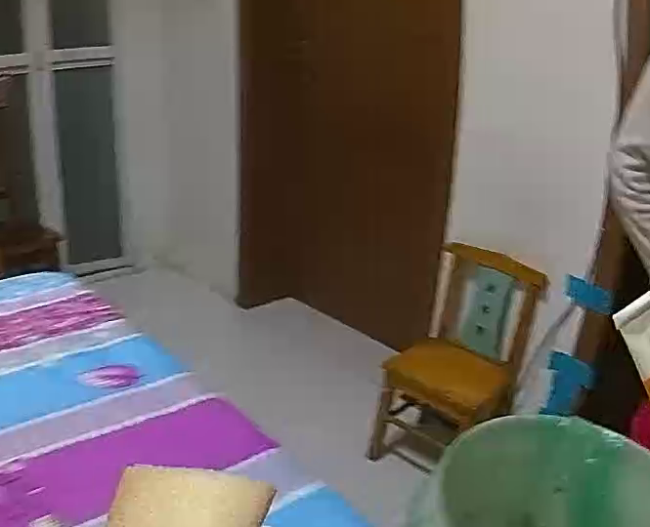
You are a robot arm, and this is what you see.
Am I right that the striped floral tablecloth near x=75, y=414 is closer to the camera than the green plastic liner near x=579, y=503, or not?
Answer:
Yep
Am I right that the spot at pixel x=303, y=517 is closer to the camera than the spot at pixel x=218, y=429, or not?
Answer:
Yep
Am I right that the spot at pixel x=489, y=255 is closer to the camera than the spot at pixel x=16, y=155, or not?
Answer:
Yep
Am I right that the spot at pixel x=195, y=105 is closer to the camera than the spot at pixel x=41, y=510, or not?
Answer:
Nope
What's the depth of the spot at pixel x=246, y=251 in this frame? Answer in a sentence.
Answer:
The spot at pixel x=246, y=251 lies at roughly 2.147 metres from the camera.
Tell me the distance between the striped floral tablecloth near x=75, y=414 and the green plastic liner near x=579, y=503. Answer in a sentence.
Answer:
The segment joining the striped floral tablecloth near x=75, y=414 and the green plastic liner near x=579, y=503 has a length of 0.404 metres.
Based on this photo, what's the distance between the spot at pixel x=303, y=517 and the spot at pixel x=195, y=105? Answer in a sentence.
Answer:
Taking depth into account, the spot at pixel x=303, y=517 and the spot at pixel x=195, y=105 are 2.057 metres apart.
